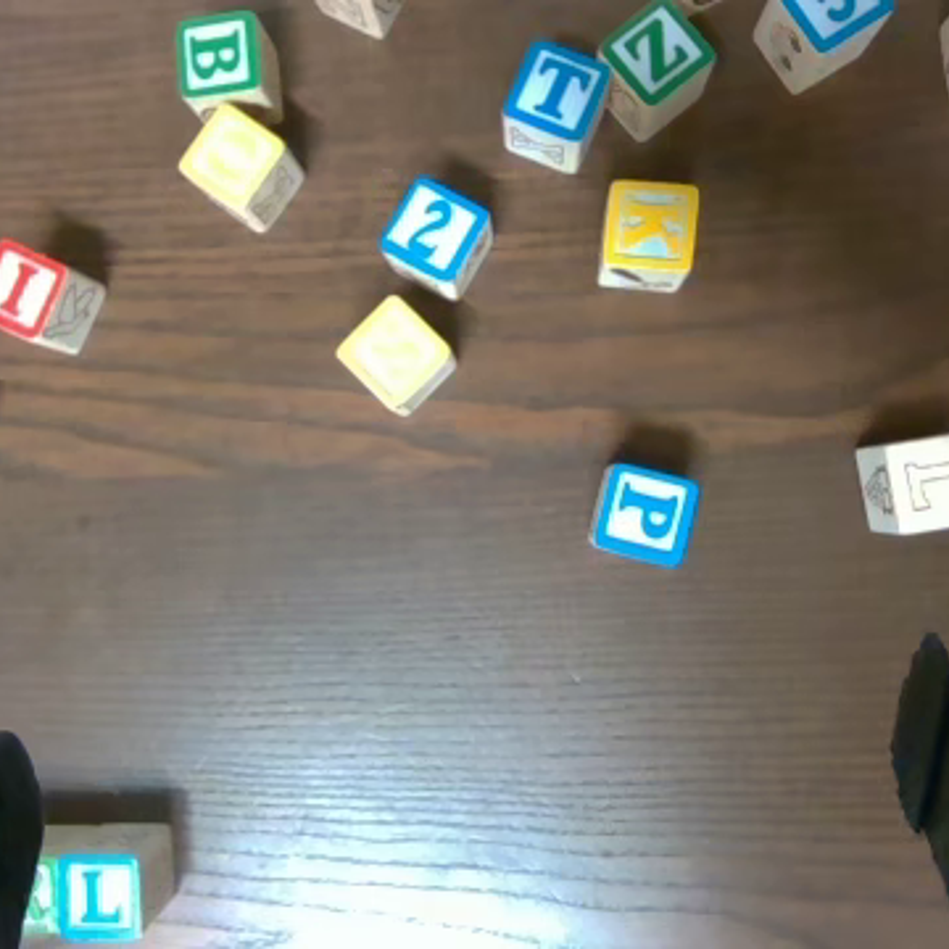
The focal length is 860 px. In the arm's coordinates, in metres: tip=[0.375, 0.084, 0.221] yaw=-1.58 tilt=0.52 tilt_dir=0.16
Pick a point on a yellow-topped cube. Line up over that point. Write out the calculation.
Yellow-topped cube: pixel (241, 167)
Spot straight below the gripper: (507, 614)
Offset right in the picture: about -0.094 m
Offset up in the picture: about 0.161 m
Picture right, in the arm's axes = (cos(yaw), sin(yaw)) = (cos(-1.58), sin(-1.58)) = (-0.009, -1.000)
Picture up, in the arm's axes = (-sin(yaw), cos(yaw)) = (1.000, -0.009)
Move = offset right * picture right + offset up * picture up = -0.094 * (-0.009, -1.000) + 0.161 * (1.000, -0.009) = (0.162, 0.093) m
New position = tip + move = (0.375, 0.084) + (0.162, 0.093) = (0.537, 0.177) m
Distance to move = sqrt(0.162^2 + 0.093^2) = 0.187 m
Lined up before moving (within 0.02 m)? 0.187 >= 0.02, so no
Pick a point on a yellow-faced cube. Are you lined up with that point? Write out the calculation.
Yellow-faced cube: pixel (394, 354)
Spot straight below the gripper: (507, 614)
Offset right in the picture: about -0.039 m
Offset up in the picture: about 0.093 m
Picture right, in the arm's axes = (cos(yaw), sin(yaw)) = (cos(-1.58), sin(-1.58)) = (-0.009, -1.000)
Picture up, in the arm's axes = (-sin(yaw), cos(yaw)) = (1.000, -0.009)
Move = offset right * picture right + offset up * picture up = -0.039 * (-0.009, -1.000) + 0.093 * (1.000, -0.009) = (0.093, 0.038) m
New position = tip + move = (0.375, 0.084) + (0.093, 0.038) = (0.468, 0.122) m
Distance to move = sqrt(0.093^2 + 0.038^2) = 0.100 m
Lined up (within 0.02 m)? 0.100 >= 0.02, so no
